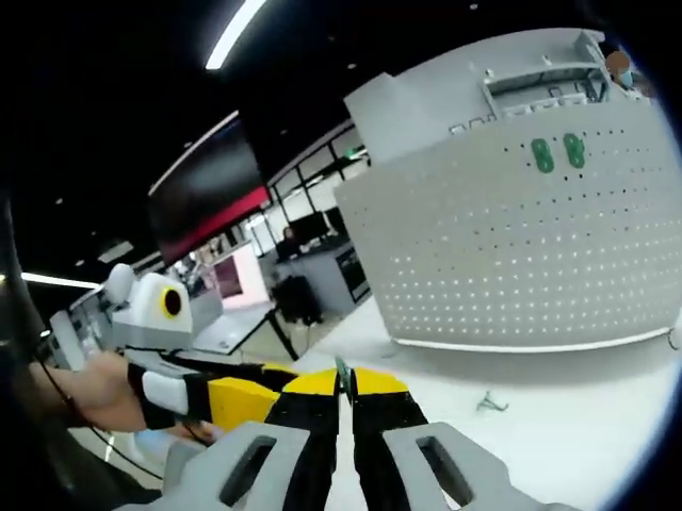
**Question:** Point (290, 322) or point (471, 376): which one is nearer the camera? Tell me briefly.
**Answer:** Going with point (471, 376).

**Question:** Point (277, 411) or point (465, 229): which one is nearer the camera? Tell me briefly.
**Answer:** Going with point (277, 411).

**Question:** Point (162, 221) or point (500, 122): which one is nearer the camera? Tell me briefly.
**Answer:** Going with point (500, 122).

